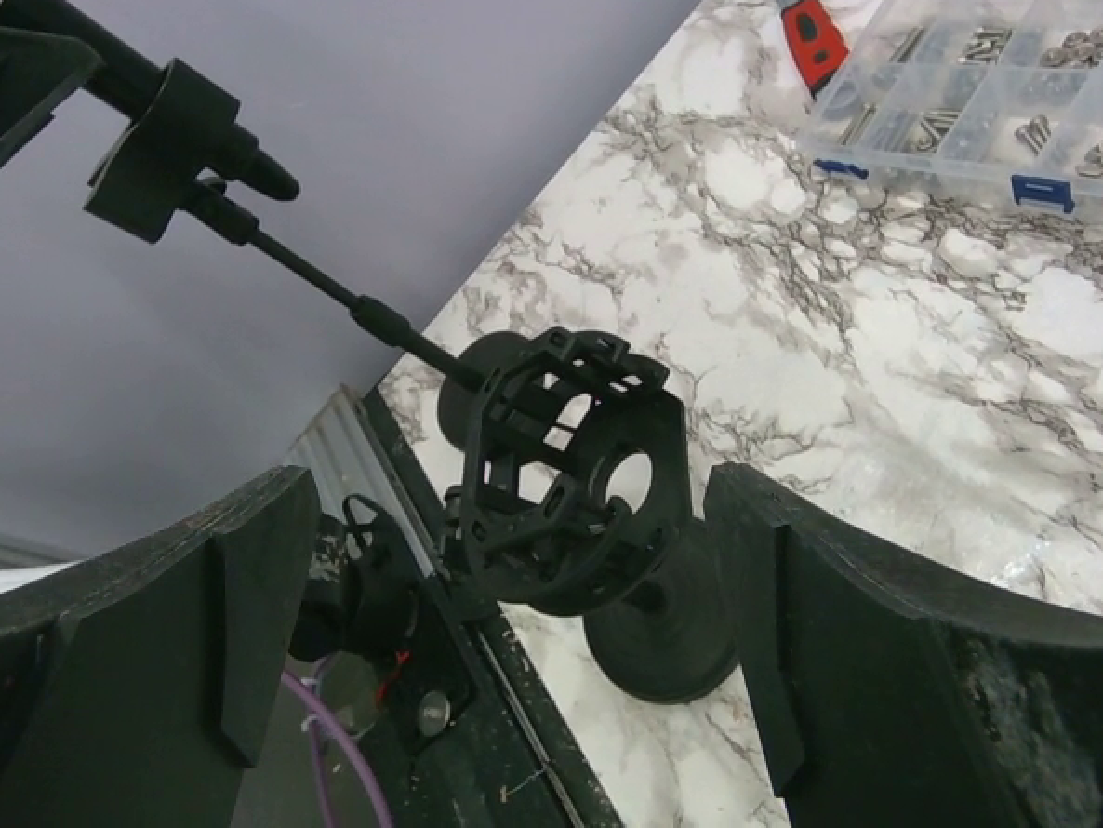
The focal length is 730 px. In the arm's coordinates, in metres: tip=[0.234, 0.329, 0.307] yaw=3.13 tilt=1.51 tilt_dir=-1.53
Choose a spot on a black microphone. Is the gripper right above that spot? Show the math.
Black microphone: pixel (129, 82)
Spot straight below the gripper: (900, 714)
Error right in the picture: about -0.214 m
Error up in the picture: about 0.278 m
Picture right, in the arm's axes = (cos(yaw), sin(yaw)) = (cos(3.13), sin(3.13)) = (-1.000, 0.012)
Picture up, in the arm's axes = (-sin(yaw), cos(yaw)) = (-0.012, -1.000)
Move = error right * picture right + error up * picture up = -0.214 * (-1.000, 0.012) + 0.278 * (-0.012, -1.000) = (0.211, -0.281) m
New position = tip + move = (0.234, 0.329) + (0.211, -0.281) = (0.445, 0.048) m
Length of the move = sqrt(0.211^2 + (-0.281)^2) = 0.351 m
Lined up (within 0.02 m)? 0.351 >= 0.02, so no
